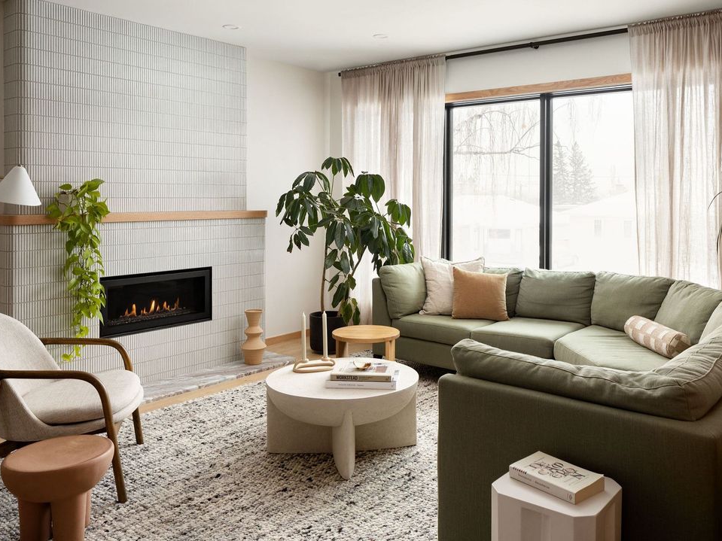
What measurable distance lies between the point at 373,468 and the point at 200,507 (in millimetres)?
851

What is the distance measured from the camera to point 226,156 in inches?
207

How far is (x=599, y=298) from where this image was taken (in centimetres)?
436

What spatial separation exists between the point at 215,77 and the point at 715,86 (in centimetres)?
379

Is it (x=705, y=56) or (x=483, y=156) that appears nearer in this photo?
(x=705, y=56)

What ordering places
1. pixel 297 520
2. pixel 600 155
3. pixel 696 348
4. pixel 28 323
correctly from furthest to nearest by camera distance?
pixel 600 155
pixel 28 323
pixel 297 520
pixel 696 348

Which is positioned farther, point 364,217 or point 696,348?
point 364,217

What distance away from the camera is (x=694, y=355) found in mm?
1944

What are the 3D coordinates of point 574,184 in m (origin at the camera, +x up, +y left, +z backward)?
(0.72, -1.78, -5.04)

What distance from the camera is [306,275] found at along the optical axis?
634 cm

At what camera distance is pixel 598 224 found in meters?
4.92

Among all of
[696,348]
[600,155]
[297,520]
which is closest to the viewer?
[696,348]

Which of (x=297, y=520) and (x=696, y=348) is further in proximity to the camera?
(x=297, y=520)

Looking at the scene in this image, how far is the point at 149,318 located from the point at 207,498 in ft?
7.45

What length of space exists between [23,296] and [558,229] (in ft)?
13.1

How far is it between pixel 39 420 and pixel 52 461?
0.49 m

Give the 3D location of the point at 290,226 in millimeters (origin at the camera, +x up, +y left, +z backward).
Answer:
(410, 658, -5849)

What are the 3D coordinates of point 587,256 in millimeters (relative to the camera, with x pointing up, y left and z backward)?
(119, -1877, -5000)

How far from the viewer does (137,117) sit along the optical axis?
4.65m

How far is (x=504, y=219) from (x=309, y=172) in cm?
177

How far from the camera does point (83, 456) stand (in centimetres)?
240

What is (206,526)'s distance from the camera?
2.61m

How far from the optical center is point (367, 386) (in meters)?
3.09
